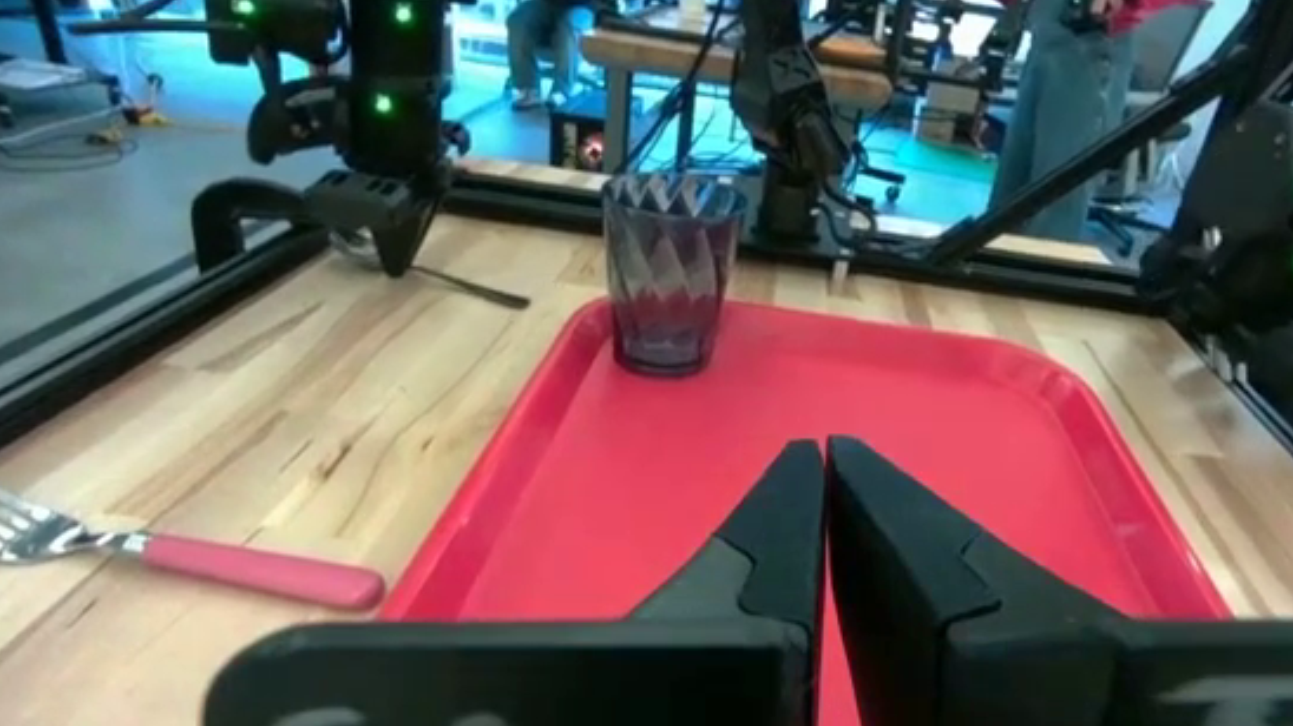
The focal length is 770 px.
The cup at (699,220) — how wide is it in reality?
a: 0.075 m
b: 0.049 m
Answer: a
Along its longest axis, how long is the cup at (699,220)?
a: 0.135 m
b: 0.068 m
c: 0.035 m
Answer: a
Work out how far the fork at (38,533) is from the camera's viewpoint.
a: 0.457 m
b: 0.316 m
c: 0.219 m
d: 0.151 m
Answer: b
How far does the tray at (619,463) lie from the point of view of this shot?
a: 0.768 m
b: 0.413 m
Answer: b
